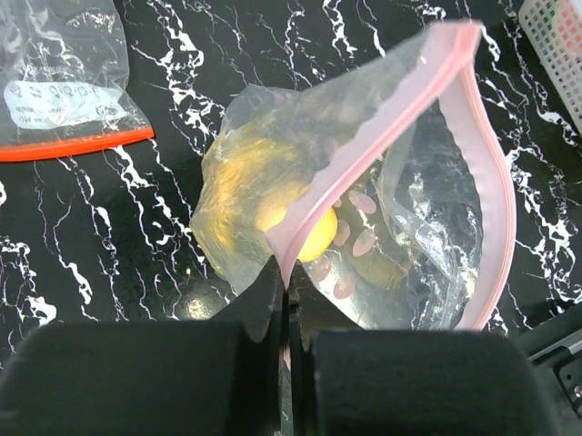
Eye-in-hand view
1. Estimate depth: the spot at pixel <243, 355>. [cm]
4.3
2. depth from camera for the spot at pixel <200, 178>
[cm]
43.5
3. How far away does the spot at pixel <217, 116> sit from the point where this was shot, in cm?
44.2
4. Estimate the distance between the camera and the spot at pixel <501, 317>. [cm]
44.7
